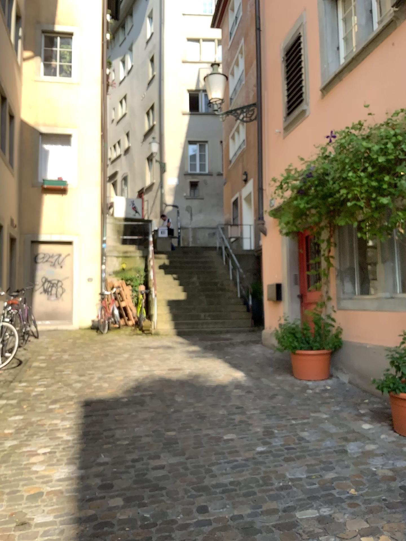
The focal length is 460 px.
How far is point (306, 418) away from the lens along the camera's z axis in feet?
13.2

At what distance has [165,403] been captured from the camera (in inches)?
181

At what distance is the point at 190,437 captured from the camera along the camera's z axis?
145 inches

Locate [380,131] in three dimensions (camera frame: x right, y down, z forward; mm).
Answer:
(1586, -1238, 4113)

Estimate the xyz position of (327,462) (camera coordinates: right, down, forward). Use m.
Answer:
(0.85, 1.33, 3.14)

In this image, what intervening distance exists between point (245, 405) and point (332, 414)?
2.69 ft

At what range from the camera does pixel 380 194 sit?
4117 millimetres

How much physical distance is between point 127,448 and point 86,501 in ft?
2.53

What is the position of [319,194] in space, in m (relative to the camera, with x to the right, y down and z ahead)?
(1.23, -0.79, 4.88)

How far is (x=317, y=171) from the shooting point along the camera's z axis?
483 cm

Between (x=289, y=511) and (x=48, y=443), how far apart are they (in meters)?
1.98

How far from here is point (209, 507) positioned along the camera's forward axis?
2619 millimetres

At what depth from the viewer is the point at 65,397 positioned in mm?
4840

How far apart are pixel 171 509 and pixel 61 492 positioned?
725 millimetres

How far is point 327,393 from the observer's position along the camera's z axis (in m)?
4.74

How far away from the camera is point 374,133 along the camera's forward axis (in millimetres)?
4180
